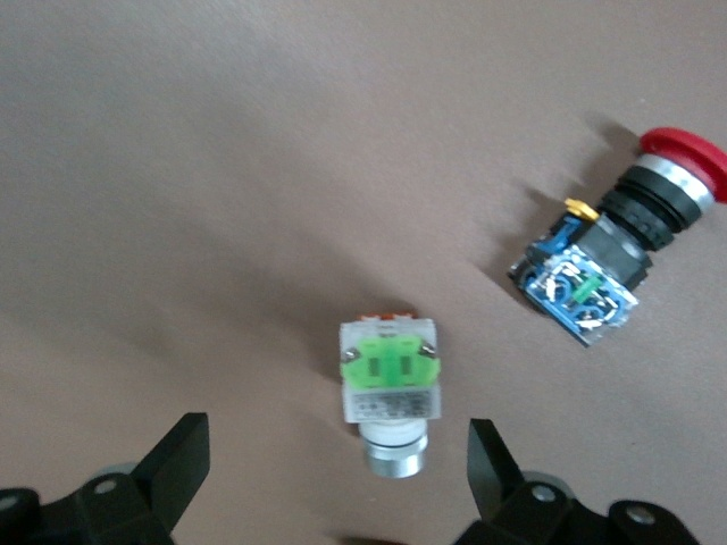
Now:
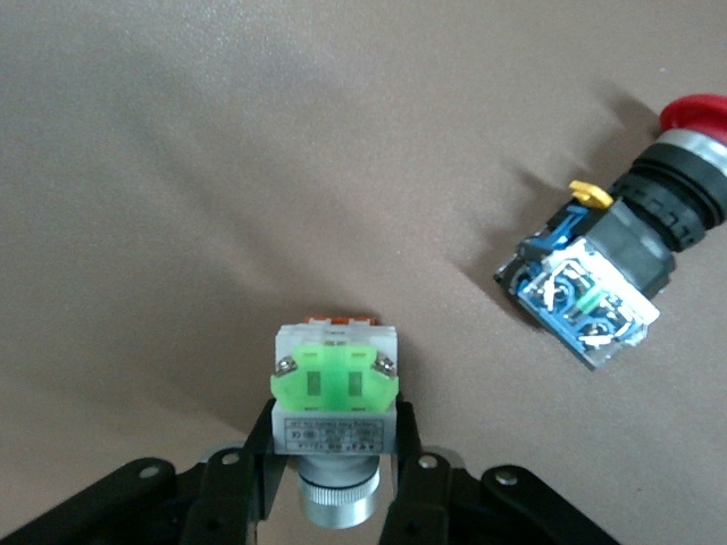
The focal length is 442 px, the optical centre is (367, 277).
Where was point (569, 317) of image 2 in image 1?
[567, 306]
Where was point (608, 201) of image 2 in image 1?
[594, 216]
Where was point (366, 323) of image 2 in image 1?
[408, 317]
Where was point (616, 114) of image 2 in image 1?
[604, 137]
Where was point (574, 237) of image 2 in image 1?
[569, 244]
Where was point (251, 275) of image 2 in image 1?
[311, 280]
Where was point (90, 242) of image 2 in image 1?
[183, 259]
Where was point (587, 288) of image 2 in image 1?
[581, 283]
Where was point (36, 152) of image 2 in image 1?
[141, 191]
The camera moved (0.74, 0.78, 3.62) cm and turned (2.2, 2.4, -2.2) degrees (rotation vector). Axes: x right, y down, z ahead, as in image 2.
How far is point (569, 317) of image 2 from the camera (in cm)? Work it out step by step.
Same point in image 1: (567, 306)
Lens distortion: small
Without the rotation = (567, 306) rotated by (-2.2, -2.4, 2.2) degrees = (544, 330)
Disparity in x = 544 - 569 = -25 px
Pixels from centre = 544 - 367 = 177 px
Depth = (focal length * move right - pixels from centre * move ahead) / disparity = (442 * 0.74 - 177 * 3.62) / (-25) = (327.08 - 640.74) / (-25) = -313.66 / (-25) = 12.5 cm
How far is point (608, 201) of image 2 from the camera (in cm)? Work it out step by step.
Same point in image 1: (594, 216)
Lens distortion: small
Without the rotation = (594, 216) rotated by (-2.2, -2.4, 2.2) degrees = (572, 242)
Disparity in y = 242 - 201 = 41 px
Pixels from centre = 242 - 277 = -35 px
Depth = (focal length * move down - pixels from centre * move ahead) / disparity = (442 * 0.78 - (-35) * 3.62) / 41 = (344.76 - (-126.7)) / 41 = 471.46 / 41 = 11.5 cm
